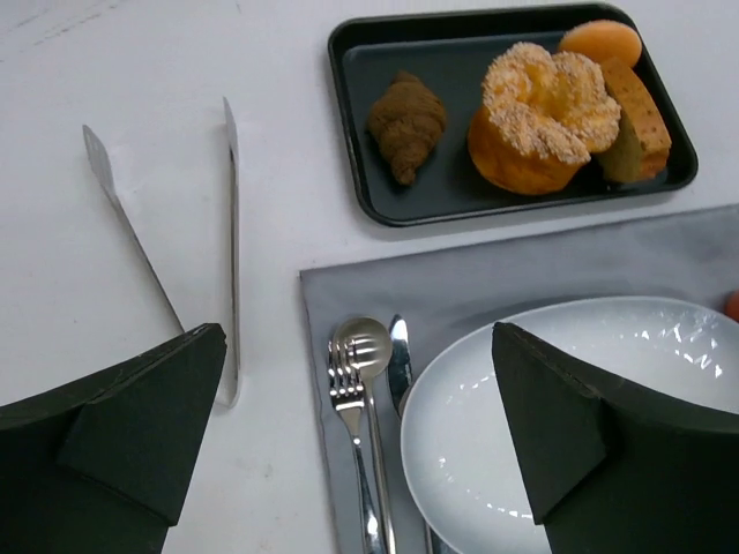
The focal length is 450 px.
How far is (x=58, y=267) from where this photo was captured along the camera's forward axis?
37.6 centimetres

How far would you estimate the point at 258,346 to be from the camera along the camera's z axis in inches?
14.46

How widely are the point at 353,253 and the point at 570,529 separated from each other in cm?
32.5

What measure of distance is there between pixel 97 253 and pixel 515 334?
0.376 m

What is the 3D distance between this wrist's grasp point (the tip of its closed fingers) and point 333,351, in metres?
0.209

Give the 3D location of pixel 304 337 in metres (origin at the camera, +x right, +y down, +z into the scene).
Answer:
(-0.056, 0.044, 0.372)

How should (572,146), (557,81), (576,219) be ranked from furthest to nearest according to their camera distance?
(576,219)
(557,81)
(572,146)

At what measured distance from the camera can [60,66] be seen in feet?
1.446

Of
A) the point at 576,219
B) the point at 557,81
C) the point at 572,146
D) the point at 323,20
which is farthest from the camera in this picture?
the point at 323,20

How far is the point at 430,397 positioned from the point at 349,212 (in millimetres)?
180

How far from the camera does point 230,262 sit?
0.389 metres

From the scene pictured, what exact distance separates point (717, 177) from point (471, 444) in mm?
383

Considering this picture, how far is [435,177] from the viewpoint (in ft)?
1.427

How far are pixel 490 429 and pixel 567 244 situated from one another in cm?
18.1

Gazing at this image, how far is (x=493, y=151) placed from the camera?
406mm

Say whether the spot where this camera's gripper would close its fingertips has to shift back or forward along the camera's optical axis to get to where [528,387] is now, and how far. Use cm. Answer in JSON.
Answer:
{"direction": "back", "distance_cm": 3.4}

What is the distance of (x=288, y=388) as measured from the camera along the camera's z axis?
0.359 m

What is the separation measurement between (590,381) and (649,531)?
0.096 feet

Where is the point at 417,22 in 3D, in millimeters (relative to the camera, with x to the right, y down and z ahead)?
(47, -276, 474)

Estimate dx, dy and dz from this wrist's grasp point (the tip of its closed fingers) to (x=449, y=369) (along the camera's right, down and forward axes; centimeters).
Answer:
(6.5, 5.1, 20.0)

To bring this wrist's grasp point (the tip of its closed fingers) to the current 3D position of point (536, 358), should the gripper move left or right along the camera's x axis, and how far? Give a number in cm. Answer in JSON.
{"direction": "right", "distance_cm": 4.5}

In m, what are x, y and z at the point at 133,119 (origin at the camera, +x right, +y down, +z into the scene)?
(-0.229, -0.157, 0.428)

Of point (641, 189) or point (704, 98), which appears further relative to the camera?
point (704, 98)

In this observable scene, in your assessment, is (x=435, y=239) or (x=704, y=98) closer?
(x=435, y=239)

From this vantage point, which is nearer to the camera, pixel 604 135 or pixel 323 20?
pixel 604 135

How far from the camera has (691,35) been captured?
1.725ft

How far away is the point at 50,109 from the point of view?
0.424 m
